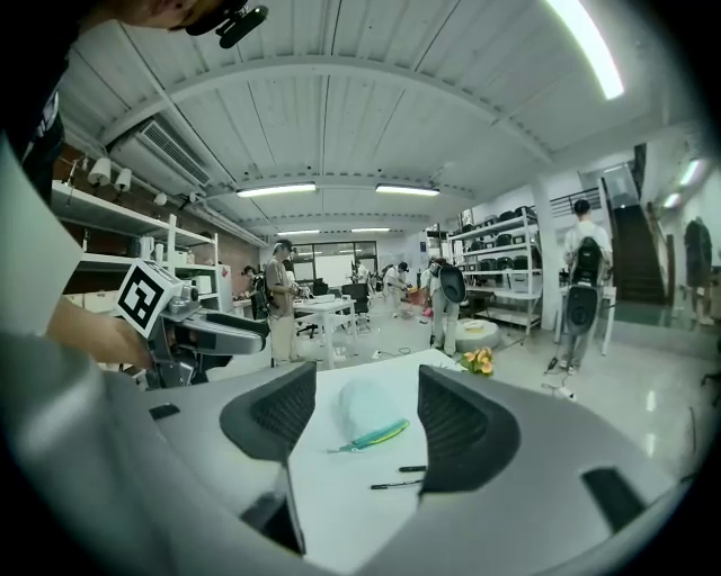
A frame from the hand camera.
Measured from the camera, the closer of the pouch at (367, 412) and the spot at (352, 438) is the spot at (352, 438).
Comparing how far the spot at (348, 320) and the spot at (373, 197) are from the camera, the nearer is the spot at (348, 320).
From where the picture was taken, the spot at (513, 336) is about two hundred four centimetres away.
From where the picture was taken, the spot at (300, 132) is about one hundred fifty-five centimetres away.
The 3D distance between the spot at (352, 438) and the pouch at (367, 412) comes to seven centimetres.
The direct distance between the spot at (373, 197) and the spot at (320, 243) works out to one hundred ninety-eight centimetres.
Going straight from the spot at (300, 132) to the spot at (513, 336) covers four hundred centimetres.
